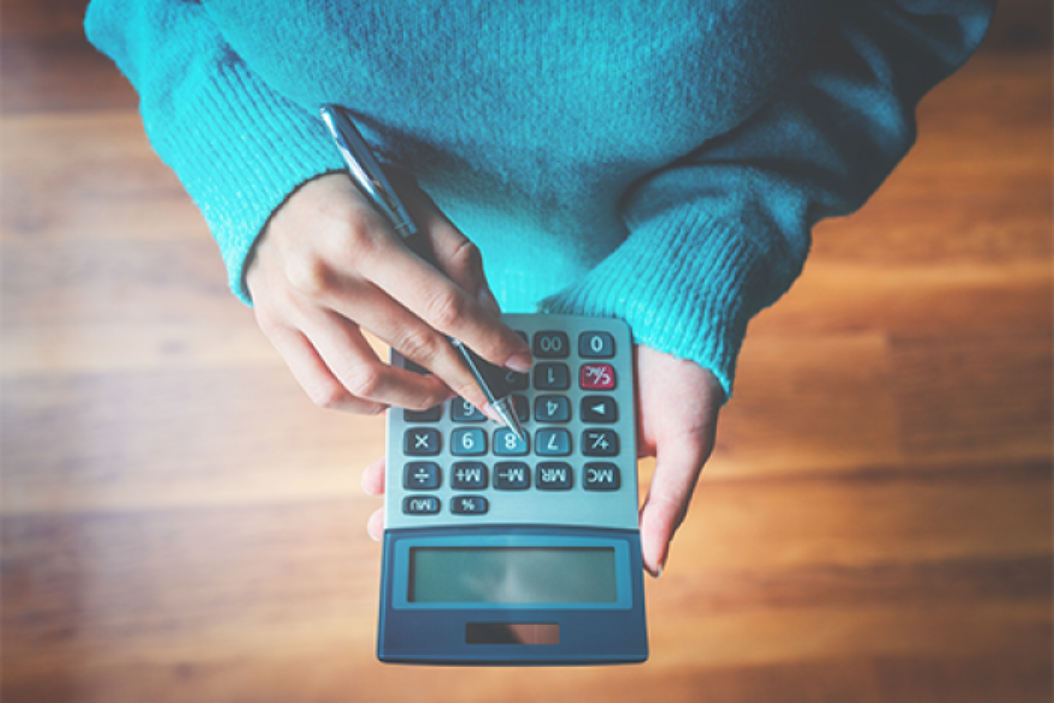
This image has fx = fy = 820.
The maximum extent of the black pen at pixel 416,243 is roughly 13.2 cm.
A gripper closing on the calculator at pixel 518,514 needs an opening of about 10.4 cm.
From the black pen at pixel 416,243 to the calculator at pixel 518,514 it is 11.2 cm.
